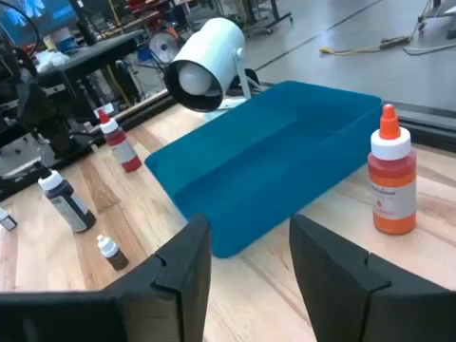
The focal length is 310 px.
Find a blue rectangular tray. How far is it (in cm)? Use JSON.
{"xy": [255, 164], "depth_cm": 44.2}
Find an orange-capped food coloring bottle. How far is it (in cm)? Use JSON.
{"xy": [392, 158], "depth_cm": 23.1}
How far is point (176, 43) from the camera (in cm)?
498.1
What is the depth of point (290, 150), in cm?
44.0
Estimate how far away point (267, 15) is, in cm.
498.0
